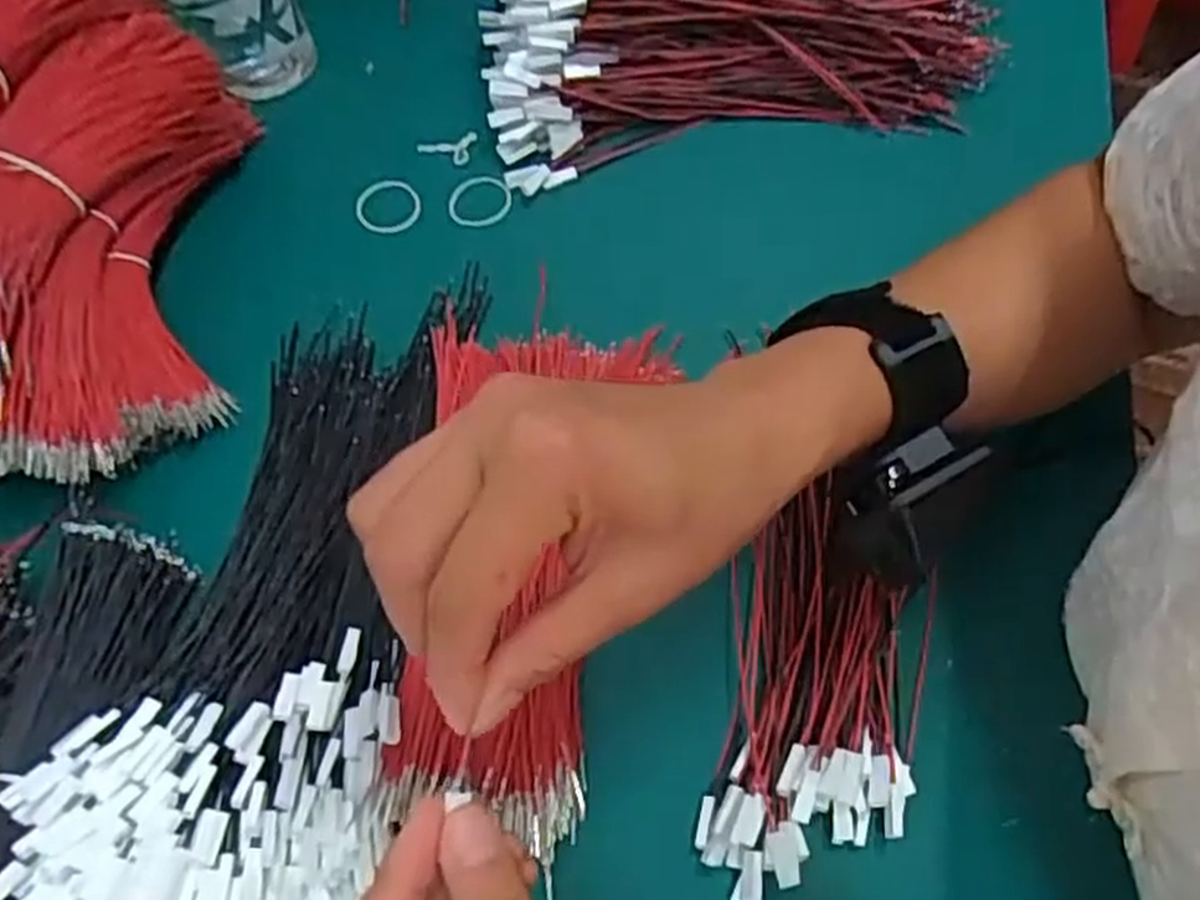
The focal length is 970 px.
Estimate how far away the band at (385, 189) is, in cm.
52.2
